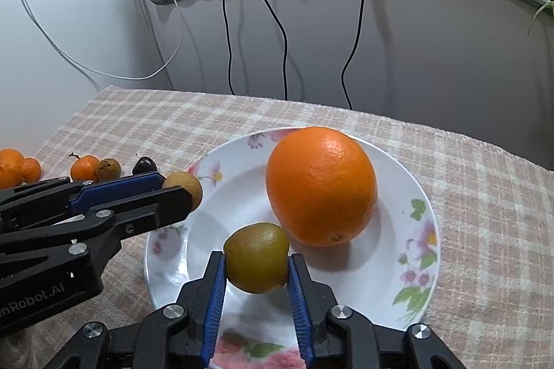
Prompt: If the picture were mirrored top-to-bottom, would the big orange at [321, 184] then sit nearer the bottom edge than the greenish-brown fruit at [256, 258]?
A) no B) yes
Response: B)

Prompt: Turning the picture 90 degrees clockwise into portrait, which half would hold the white flowered plate at [417, 267], the top or bottom?
A) bottom B) top
Response: A)

